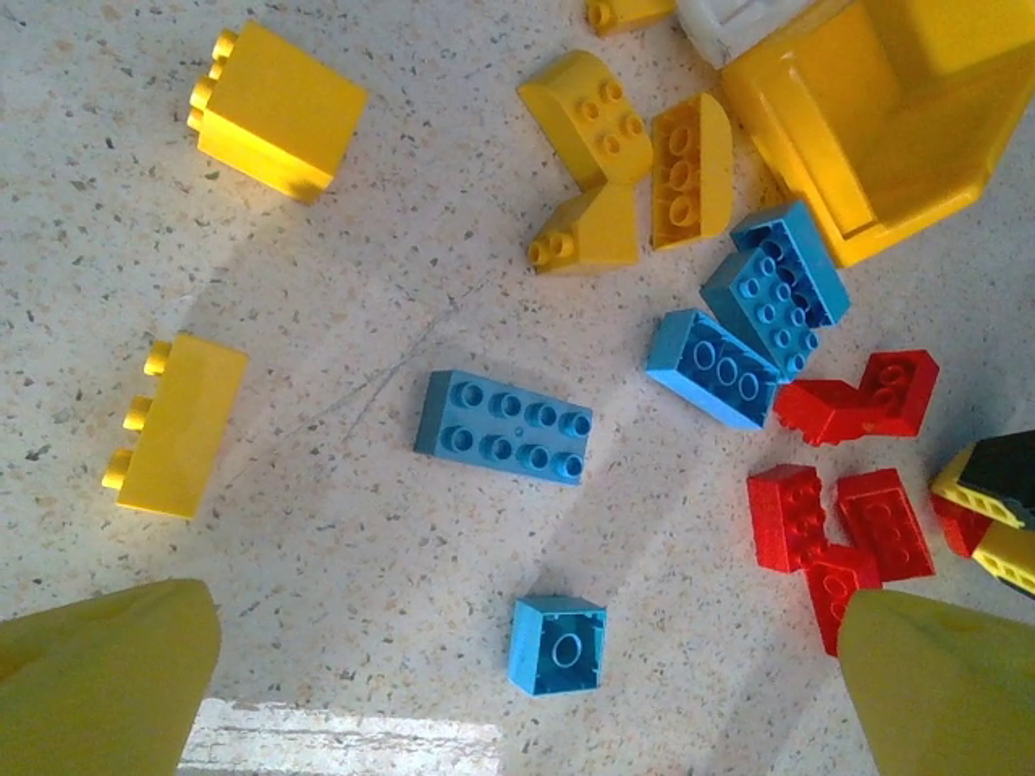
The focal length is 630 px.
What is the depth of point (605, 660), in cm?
27.8
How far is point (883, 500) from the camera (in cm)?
34.5
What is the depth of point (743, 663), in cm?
32.2
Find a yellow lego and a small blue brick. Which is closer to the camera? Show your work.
Yellow lego: at (159, 476), depth ≈ 16.5 cm
Small blue brick: at (558, 629), depth ≈ 24.2 cm
Compare the depths: 16.5 < 24.2
Closer: yellow lego
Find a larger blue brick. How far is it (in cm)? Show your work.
Position in the image: (479, 421)
Opposite edges: (424, 408), (585, 445)
Span in pixels = √((585 − 424)² + (445 − 408)²) = 165 px
Physical span ≈ 6.5 cm
Depth = focal length × physical span / span in pixels = 630 × 6.5 / 165 = 24.8 cm
